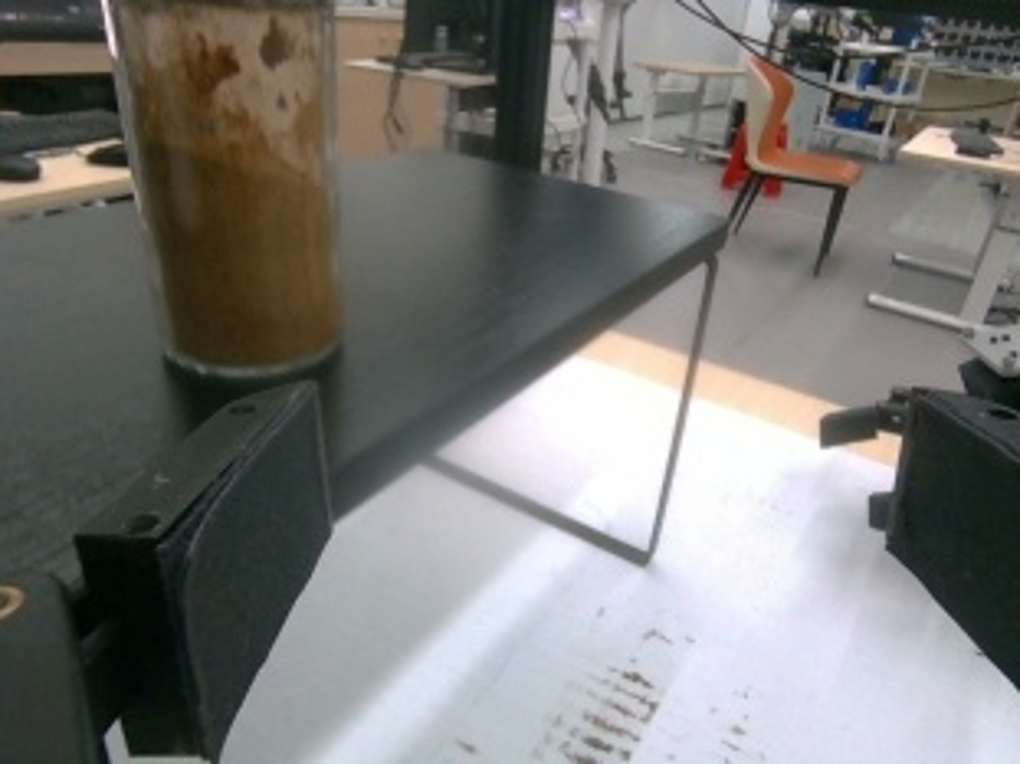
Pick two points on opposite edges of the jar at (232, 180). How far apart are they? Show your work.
Real size ≈ 4.3 cm
Opposite edges: (137, 183), (334, 177)
Apparent size = √((334 - 137)² + (183 - 177)²) = 197 px
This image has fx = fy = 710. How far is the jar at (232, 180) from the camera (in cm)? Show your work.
Distance = focal length · real size / apparent size = 710 · 4.3 / 197 = 15.5 cm
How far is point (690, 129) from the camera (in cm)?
535.3
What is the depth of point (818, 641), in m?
0.407
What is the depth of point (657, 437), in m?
0.579
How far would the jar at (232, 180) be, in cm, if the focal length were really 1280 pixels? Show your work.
Distance = focal length · real size / apparent size = 1280 · 4.3 / 197 = 27.9 cm
